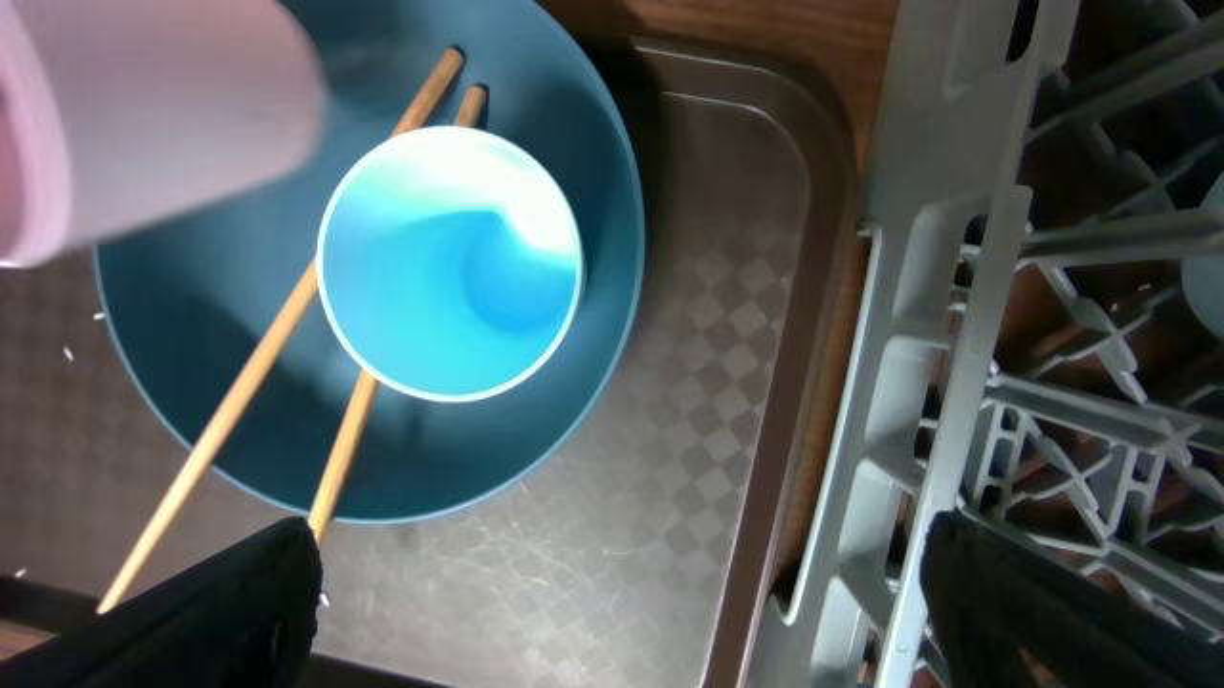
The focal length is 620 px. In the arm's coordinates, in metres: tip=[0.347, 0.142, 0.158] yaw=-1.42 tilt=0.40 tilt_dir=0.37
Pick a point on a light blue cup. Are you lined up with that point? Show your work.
Light blue cup: pixel (448, 236)
Where the gripper would land: (644, 409)
Error right in the image ≈ -0.078 m
Error up in the image ≈ 0.071 m
Image right, in the arm's axes = (cos(yaw), sin(yaw)) = (cos(-1.42), sin(-1.42)) = (0.150, -0.989)
Image up, in the arm's axes = (-sin(yaw), cos(yaw)) = (0.989, 0.150)
Move = error right × image right + error up × image up = -0.078 × (0.150, -0.989) + 0.071 × (0.989, 0.150) = (0.059, 0.088) m
Target = tip + move = (0.347, 0.142) + (0.059, 0.088) = (0.406, 0.230) m
Distance to move = √(0.059² + 0.088²) = 0.106 m
Lined up (within 0.02 m)? 0.106 ≥ 0.02, so no
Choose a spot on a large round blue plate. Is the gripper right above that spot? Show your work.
Large round blue plate: pixel (197, 278)
Where the gripper would land: (644, 409)
Error right in the image ≈ -0.183 m
Error up in the image ≈ 0.054 m
Image right, in the arm's axes = (cos(yaw), sin(yaw)) = (cos(-1.42), sin(-1.42)) = (0.150, -0.989)
Image up, in the arm's axes = (-sin(yaw), cos(yaw)) = (0.989, 0.150)
Move = error right × image right + error up × image up = -0.183 × (0.150, -0.989) + 0.054 × (0.989, 0.150) = (0.026, 0.189) m
Target = tip + move = (0.347, 0.142) + (0.026, 0.189) = (0.373, 0.331) m
Distance to move = √(0.026² + 0.189²) = 0.191 m
Lined up (within 0.02 m)? 0.191 ≥ 0.02, so no
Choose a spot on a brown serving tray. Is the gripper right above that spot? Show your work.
Brown serving tray: pixel (584, 583)
Where the gripper would land: (644, 409)
Error right in the image ≈ -0.026 m
Error up in the image ≈ -0.077 m
Image right, in the arm's axes = (cos(yaw), sin(yaw)) = (cos(-1.42), sin(-1.42)) = (0.150, -0.989)
Image up, in the arm's axes = (-sin(yaw), cos(yaw)) = (0.989, 0.150)
Move = error right × image right + error up × image up = -0.026 × (0.150, -0.989) + (-0.077) × (0.989, 0.150) = (-0.080, 0.014) m
Target = tip + move = (0.347, 0.142) + (-0.080, 0.014) = (0.267, 0.156) m
Distance to move = √((-0.080)² + 0.014²) = 0.081 m
Lined up (within 0.02 m)? 0.081 ≥ 0.02, so no
